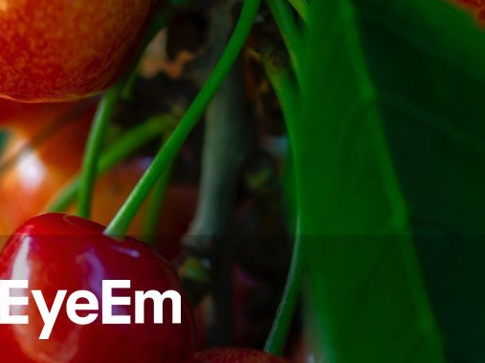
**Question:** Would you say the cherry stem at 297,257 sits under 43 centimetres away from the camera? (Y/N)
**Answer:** Y.

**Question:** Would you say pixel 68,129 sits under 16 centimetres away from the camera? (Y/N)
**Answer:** N.

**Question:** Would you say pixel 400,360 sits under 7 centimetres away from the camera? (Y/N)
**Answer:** N.

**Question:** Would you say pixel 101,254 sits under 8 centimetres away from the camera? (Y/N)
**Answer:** N.

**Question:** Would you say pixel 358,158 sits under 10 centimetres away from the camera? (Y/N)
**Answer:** N.

